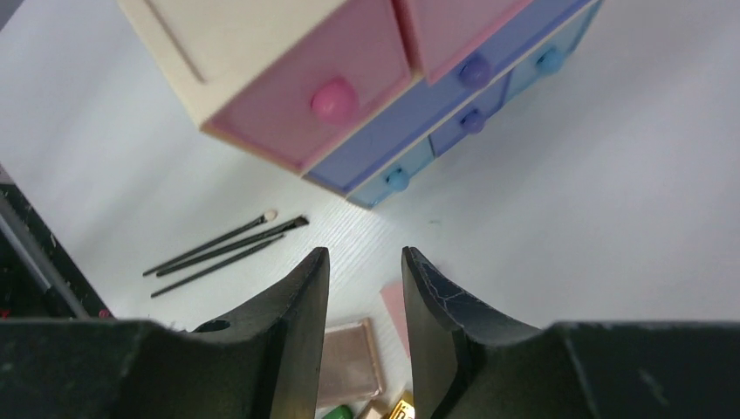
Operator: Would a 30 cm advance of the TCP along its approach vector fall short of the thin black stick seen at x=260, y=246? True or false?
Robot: False.
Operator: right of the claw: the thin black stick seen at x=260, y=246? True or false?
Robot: False.
